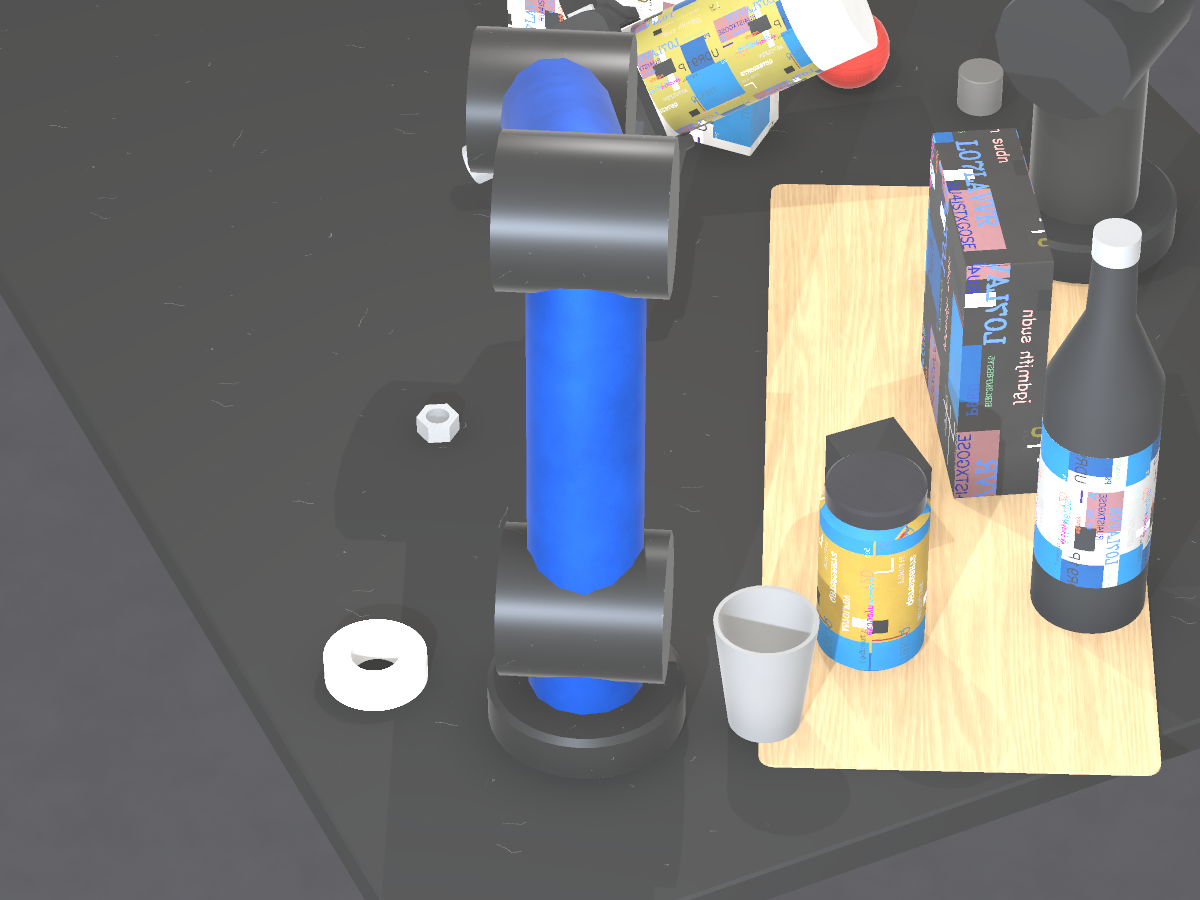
How far does the camera sit from the spot at (933, 223)? Round it. Say it as you would aloud.
Ten feet.

Quick one: depth of the jar at pixel (873, 560)? Round it. Say it as you would aloud.
Nine feet.

how far is the spot at (36, 717) from the nut at pixel (437, 423) in real life
Round it. Say it as you would aloud.
Three feet.

How far into the scene is the bottle at pixel (1099, 451), counting from the camera? Round it. Say it as you would aloud.
Nine feet.

please estimate depth for the nut at pixel (437, 423)
Round it. Say it as you would aloud.
Ten feet.

Is the spot at (703, 492) more than 20 feet from where the picture was taken?
No.

Looking at this photo, is the spot at (1055, 191) farther from the camera than the spot at (36, 717)?
No.

So is the spot at (568, 29) further from the camera than 5 feet, would you say?
Yes.

